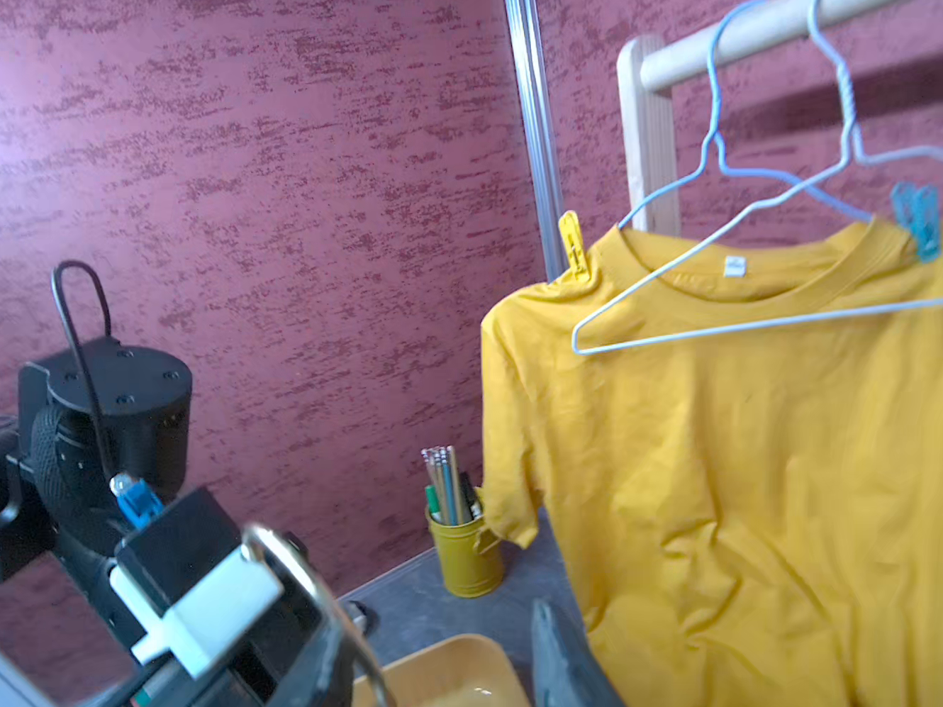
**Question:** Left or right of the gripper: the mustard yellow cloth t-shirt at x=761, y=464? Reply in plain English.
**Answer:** The mustard yellow cloth t-shirt at x=761, y=464 is positioned to the gripper's right.

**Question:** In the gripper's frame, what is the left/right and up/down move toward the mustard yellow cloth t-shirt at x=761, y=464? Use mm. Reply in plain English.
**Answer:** Aligning the claw with the mustard yellow cloth t-shirt at x=761, y=464 in the gripper's own frame takes 287 mm to the right and 177 mm down.

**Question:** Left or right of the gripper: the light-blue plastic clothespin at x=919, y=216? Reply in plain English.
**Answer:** The light-blue plastic clothespin at x=919, y=216 is positioned to the gripper's right.

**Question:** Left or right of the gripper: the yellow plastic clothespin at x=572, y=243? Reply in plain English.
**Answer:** The yellow plastic clothespin at x=572, y=243 is positioned to the gripper's right.

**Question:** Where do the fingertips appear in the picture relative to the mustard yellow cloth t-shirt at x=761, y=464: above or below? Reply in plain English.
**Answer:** In the picture, the fingertips are below the mustard yellow cloth t-shirt at x=761, y=464.

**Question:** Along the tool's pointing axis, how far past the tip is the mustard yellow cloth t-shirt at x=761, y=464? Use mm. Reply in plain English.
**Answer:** The approach depth from the fingertips to the mustard yellow cloth t-shirt at x=761, y=464 is about 285 mm.

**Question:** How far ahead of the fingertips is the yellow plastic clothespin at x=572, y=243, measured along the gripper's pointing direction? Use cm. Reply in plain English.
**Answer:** The approach depth from the fingertips to the yellow plastic clothespin at x=572, y=243 is about 34.1 cm.

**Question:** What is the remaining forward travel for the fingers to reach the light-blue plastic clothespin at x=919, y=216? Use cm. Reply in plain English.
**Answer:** Along where the gripper points, the separation between its tips and the light-blue plastic clothespin at x=919, y=216 is 28.6 cm.

